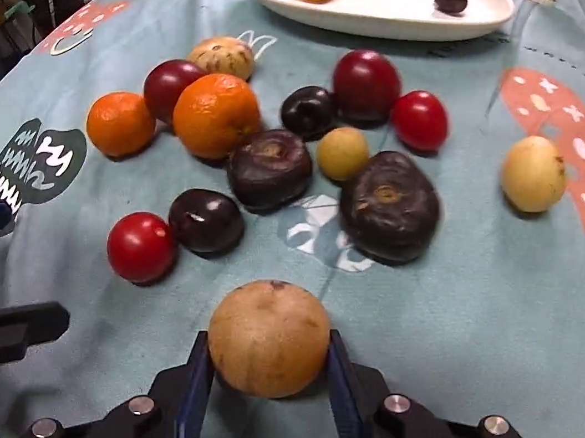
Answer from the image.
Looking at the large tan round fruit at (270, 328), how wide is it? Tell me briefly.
0.038 m

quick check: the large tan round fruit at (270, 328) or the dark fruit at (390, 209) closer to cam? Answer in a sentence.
It's the large tan round fruit.

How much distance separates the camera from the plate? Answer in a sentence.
It's about 0.231 m away.

